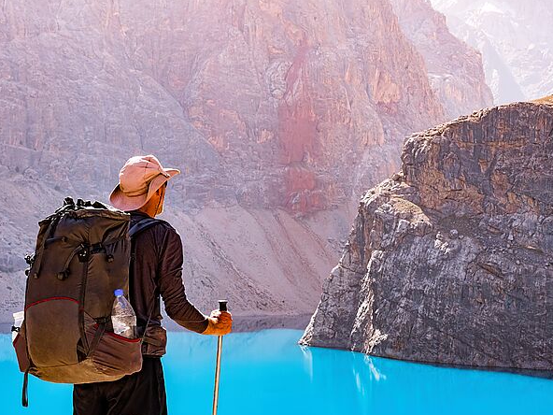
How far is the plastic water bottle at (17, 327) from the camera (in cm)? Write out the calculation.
Endpoints: (16, 312), (13, 341)
Real span ≈ 16.2 cm
Span in pixels = √((16 - 13)² + (341 - 312)²) = 29 px
Focal length ≈ 900 px
Depth = focal length × real span / span in pixels = 900 × 16.2 / 29 = 502.8 cm
